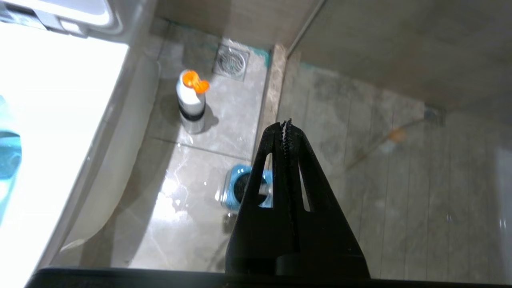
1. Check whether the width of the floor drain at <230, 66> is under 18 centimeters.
yes
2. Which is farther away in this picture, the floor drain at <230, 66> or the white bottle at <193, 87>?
Looks like the floor drain.
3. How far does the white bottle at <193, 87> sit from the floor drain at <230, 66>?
~34.8 centimeters
